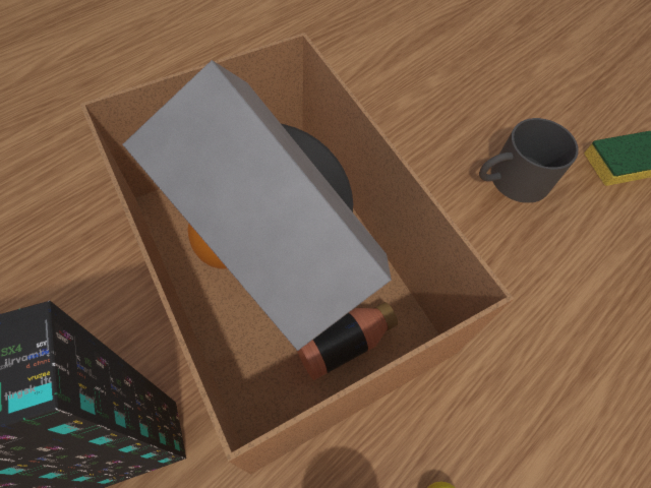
Between the mug located at (539,149) and the bottle located at (347,339), the more distant from the lens is the mug.
The distance between the lens and the box located at (259,203) is 326 mm.
When pixel (347,453) and pixel (619,103) are compared by distance to the camera, the closer is pixel (347,453).
For pixel (127,432) versus the sponge located at (622,158), the deeper object is the sponge located at (622,158).
The real-world distance between the mug located at (539,149) and the bottle located at (347,339) is approximately 409 mm.
The straight-line distance between the sponge located at (622,158) and the box located at (259,203) is 585 mm.
From the lens, pixel (216,337) is about 537 mm away.
